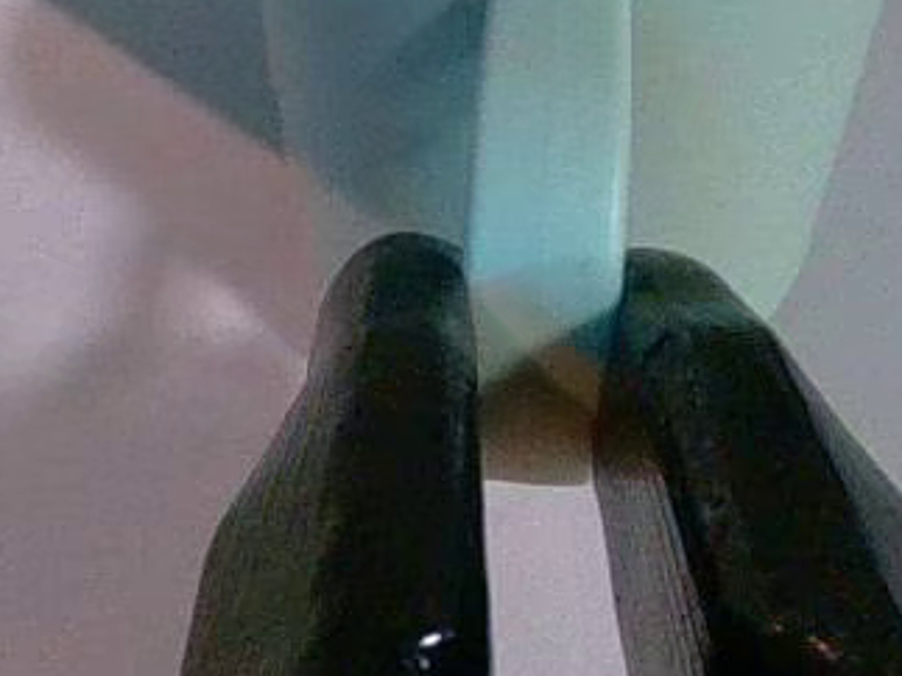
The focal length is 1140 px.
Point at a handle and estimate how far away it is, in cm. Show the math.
Pixel: (557, 93)
Opposite edges: (475, 167), (625, 178)
Span in pixels = √((625 - 475)² + (178 - 167)²) = 150 px
Actual span ≈ 1.2 cm
Depth = focal length · actual span / span in pixels = 1140 · 1.2 / 150 = 9.1 cm
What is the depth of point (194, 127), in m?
0.20
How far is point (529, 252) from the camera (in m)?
0.09
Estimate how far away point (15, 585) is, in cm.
14.9
